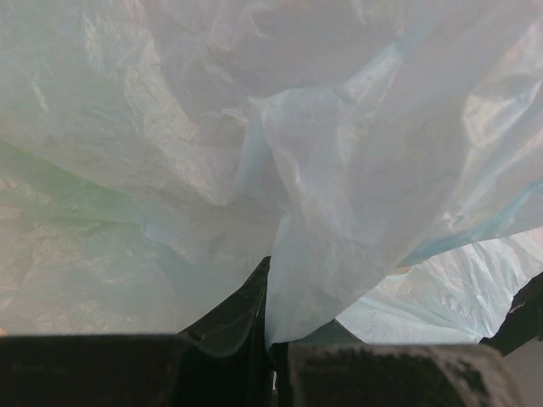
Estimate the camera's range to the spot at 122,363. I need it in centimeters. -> 3.2 centimeters.
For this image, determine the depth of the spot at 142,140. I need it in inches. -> 7.5 inches.
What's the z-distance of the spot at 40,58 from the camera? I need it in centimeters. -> 17.9 centimeters.
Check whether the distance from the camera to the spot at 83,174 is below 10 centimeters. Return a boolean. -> False
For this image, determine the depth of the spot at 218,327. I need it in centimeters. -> 7.9 centimeters.
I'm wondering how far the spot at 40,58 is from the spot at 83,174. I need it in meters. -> 0.057 meters.
